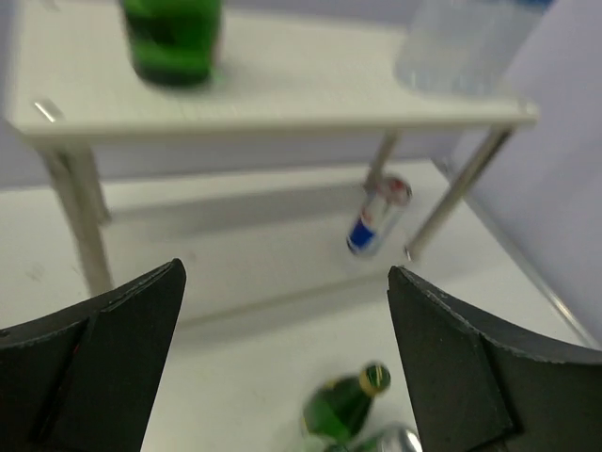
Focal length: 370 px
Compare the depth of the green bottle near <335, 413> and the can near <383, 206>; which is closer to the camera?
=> the green bottle
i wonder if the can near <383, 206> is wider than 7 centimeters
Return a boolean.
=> false
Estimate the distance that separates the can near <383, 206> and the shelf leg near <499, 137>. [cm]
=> 16.5 centimeters
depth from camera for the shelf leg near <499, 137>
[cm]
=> 43.9 centimeters
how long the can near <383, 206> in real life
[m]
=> 0.140 meters
